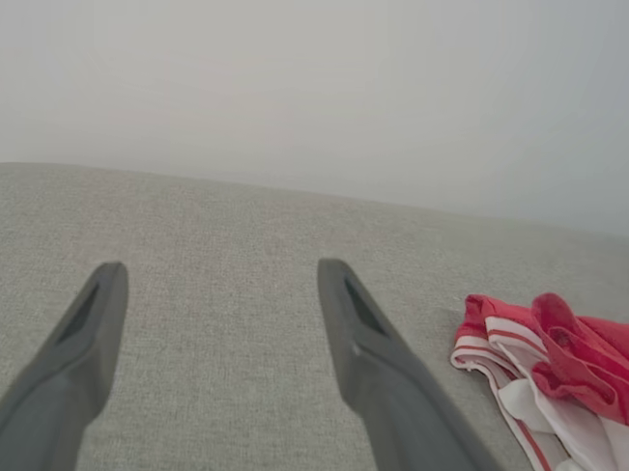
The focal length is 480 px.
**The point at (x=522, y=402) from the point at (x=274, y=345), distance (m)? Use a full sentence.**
In the real scene, the point at (x=522, y=402) and the point at (x=274, y=345) are separated by 0.134 metres, point to point.

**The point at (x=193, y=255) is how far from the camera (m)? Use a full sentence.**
Looking through the camera, the point at (x=193, y=255) is about 0.334 metres away.

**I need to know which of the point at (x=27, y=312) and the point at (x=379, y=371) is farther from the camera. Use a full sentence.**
In this photo, of the point at (x=27, y=312) and the point at (x=379, y=371), the more distant one is the point at (x=27, y=312).

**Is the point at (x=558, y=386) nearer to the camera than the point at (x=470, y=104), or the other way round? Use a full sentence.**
Of the point at (x=558, y=386) and the point at (x=470, y=104), the one nearer the lens is the point at (x=558, y=386).

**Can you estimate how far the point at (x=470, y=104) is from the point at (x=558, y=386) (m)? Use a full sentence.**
Taking depth into account, the point at (x=558, y=386) and the point at (x=470, y=104) are 0.436 metres apart.

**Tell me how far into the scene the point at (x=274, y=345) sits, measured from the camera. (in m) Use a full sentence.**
Measured from the camera, the point at (x=274, y=345) is 0.282 metres away.

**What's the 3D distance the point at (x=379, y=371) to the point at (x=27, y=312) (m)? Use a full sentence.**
The point at (x=379, y=371) and the point at (x=27, y=312) are 0.256 metres apart.

